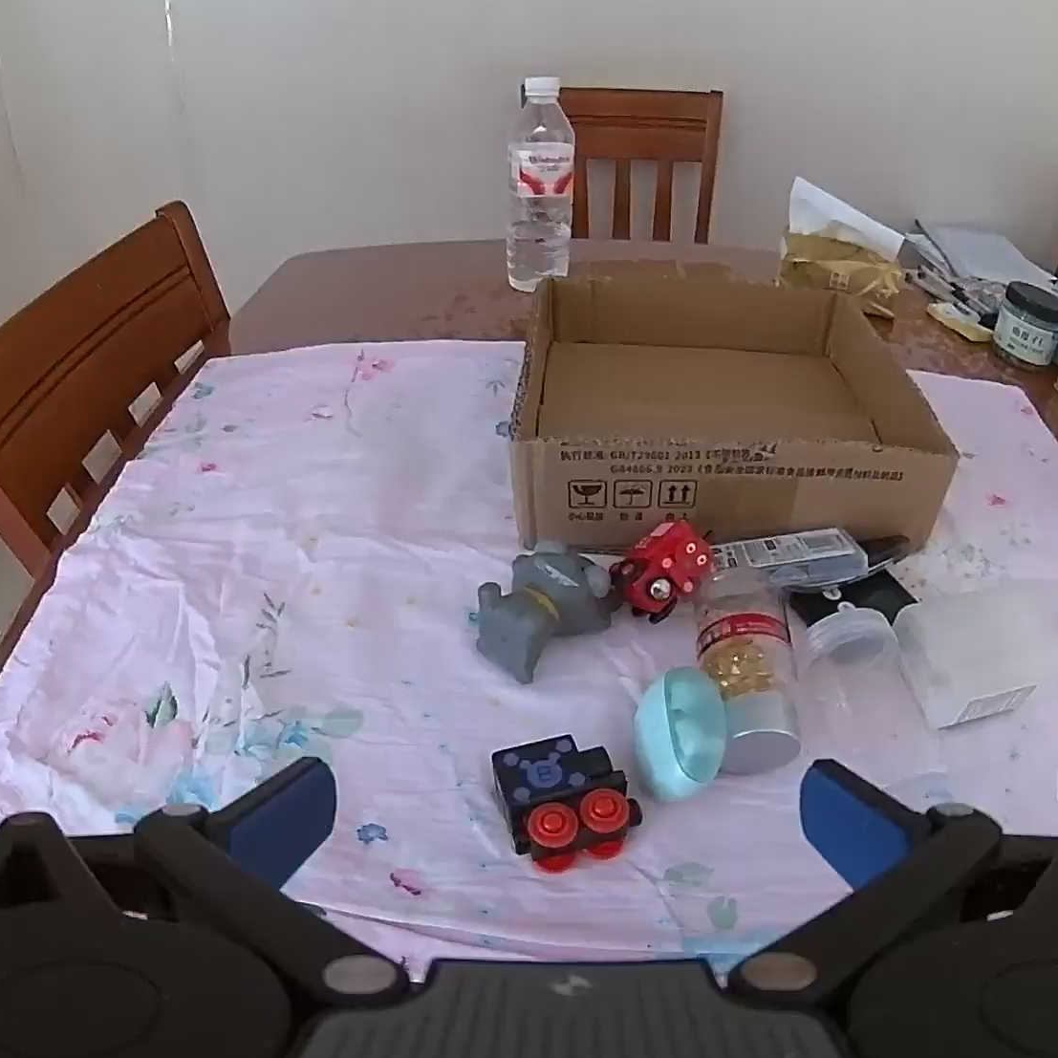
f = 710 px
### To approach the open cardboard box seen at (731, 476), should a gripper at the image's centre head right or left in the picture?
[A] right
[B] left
A

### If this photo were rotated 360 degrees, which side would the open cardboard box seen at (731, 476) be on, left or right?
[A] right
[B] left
A

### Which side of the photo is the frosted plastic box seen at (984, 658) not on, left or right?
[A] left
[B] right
A

